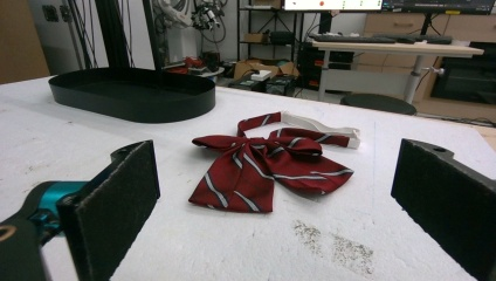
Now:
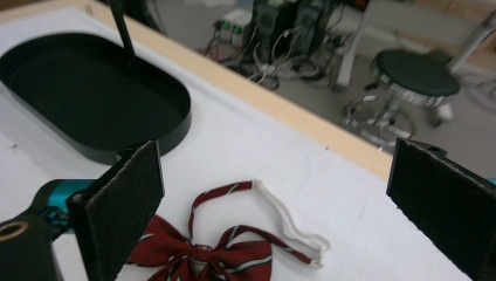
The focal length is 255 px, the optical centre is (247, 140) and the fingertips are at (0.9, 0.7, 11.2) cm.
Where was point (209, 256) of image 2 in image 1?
[265, 140]
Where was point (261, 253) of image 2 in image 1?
[306, 138]
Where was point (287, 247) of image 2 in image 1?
[325, 135]
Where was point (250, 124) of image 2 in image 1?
[263, 100]
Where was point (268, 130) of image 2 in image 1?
[279, 100]
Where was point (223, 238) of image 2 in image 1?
[272, 134]
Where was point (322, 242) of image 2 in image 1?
[352, 129]
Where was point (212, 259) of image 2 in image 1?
[268, 141]
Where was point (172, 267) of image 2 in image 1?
[236, 151]
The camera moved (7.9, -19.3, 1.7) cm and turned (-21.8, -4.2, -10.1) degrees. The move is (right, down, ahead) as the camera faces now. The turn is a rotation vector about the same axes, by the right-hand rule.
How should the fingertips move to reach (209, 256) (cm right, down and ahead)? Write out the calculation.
Same point in image 1: (265, 140)
Lens distortion: small
Without the rotation = (265, 140) rotated by (21.8, 4.2, 10.1) degrees = (295, 43)
Shift in y = 43 − 256 = -213 px
Pixels from centre = 43 − 140 = -97 px
Depth = (focal length × move down − pixels from centre × move ahead) ÷ shift = (255 × (-19.3) − (-97) × 1.7) ÷ (-213) = (-4921.5 − (-164.9)) ÷ (-213) = -4756.6 ÷ (-213) = 22.3 cm
Right of the camera ≈ -3.3 cm
Down from the camera ≈ 10.3 cm
Offset = (right, down, depth) − fingertips = (-3.3, 10.3, 22.3) − (0.9, 0.7, 11.2) = (-4.2, 9.6, 11.1) cm
Would closing now pinch that exact spot? no
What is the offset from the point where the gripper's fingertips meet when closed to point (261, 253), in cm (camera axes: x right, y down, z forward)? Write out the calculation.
Same point in image 1: (306, 138)
Lens distortion: small
Without the rotation = (306, 138) rotated by (21.8, 4.2, 10.1) degrees = (340, 49)
Shift in y = 49 − 253 = -204 px
Pixels from centre = 49 − 140 = -91 px
Depth = (focal length × move down − pixels from centre × move ahead) ÷ shift = (255 × (-19.3) − (-91) × 1.7) ÷ (-204) = (-4921.5 − (-154.7)) ÷ (-204) = -4766.8 ÷ (-204) = 23.4 cm
Right of the camera = (x − centre x) × depth ÷ focal length = (261 − 247) × 23.4 ÷ 255 = 1.3 cm
Down from the camera = (y − centre y) × depth ÷ focal length = (253 − 140) × 23.4 ÷ 255 = 10.4 cm
Offset = (right, down, depth) − fingertips = (1.3, 10.4, 23.4) − (0.9, 0.7, 11.2) = (0.4, 9.7, 12.2) cm
Would closing now pinch that exact spot? no
